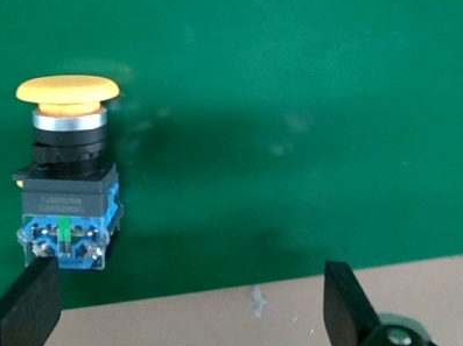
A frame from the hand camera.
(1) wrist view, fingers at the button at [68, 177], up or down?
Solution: It has to go up to point at the button at [68, 177].
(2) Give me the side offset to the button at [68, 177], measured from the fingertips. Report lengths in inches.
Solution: It comes to 1.9 inches left.
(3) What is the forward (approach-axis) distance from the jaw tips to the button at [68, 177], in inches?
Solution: Still 0.5 inches.
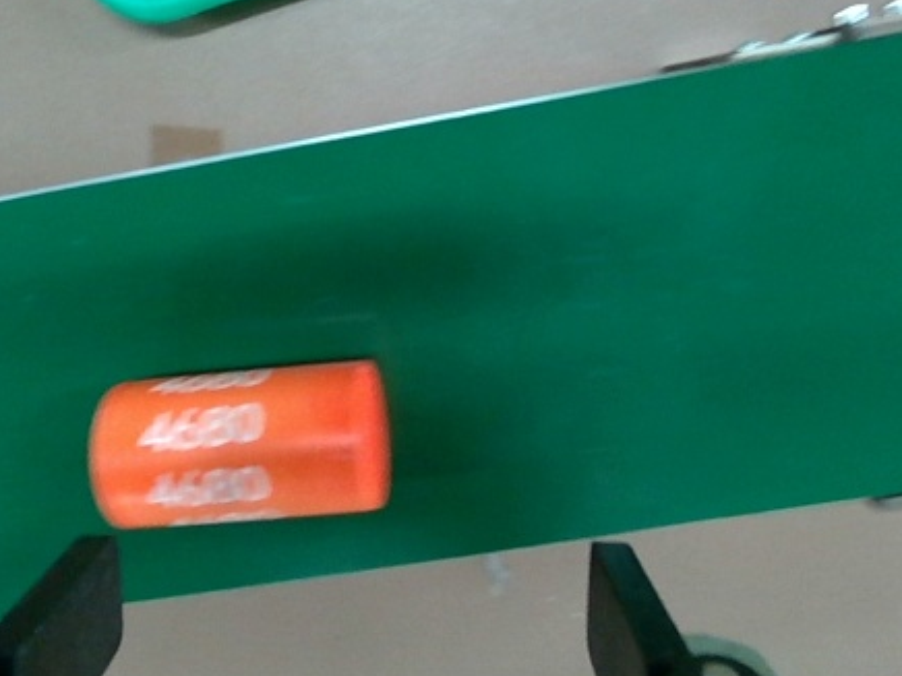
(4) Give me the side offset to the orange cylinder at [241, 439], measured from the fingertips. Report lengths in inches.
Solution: It comes to 1.5 inches left.
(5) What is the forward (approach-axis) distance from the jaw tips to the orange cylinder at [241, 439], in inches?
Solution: Still 2.4 inches.
